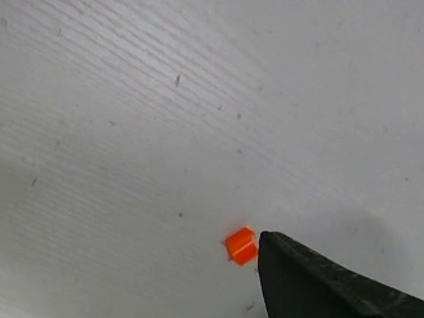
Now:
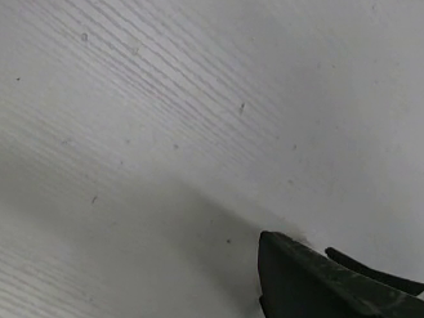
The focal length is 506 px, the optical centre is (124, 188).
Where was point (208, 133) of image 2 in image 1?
[145, 108]
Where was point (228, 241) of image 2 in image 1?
[181, 214]
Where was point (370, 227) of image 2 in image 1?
[331, 191]
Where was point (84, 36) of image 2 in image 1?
[3, 22]
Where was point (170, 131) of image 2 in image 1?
[105, 109]
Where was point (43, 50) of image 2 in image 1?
out of view
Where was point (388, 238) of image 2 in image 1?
[353, 201]
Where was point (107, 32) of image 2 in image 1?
[26, 16]
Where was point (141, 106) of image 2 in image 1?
[71, 86]
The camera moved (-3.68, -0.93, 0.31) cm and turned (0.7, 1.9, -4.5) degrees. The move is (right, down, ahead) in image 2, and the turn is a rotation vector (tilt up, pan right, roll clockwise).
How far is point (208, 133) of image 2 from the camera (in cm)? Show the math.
Same point in image 1: (145, 108)
Lens distortion: small
With the camera's turn undone = (145, 108) rotated by (-0.7, -1.9, 4.5) degrees = (134, 116)
Shift in x = 134 - 208 = -74 px
Pixels from centre = 134 - 124 = 10 px
Depth = (focal length * move right - pixels from centre * move ahead) / shift = (506 * (-3.68) - 10 * 0.31) / (-74) = (-1862.08 - 3.1) / (-74) = -1865.18 / (-74) = 25.2 cm
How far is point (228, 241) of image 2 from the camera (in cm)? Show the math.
Same point in image 1: (181, 214)
Lens distortion: small
With the camera's turn undone = (181, 214) rotated by (-0.7, -1.9, 4.5) degrees = (162, 224)
Shift in x = 162 - 228 = -66 px
Pixels from centre = 162 - 124 = 38 px
Depth = (focal length * move right - pixels from centre * move ahead) / shift = (506 * (-3.68) - 38 * 0.31) / (-66) = (-1862.08 - 11.78) / (-66) = -1873.86 / (-66) = 28.4 cm
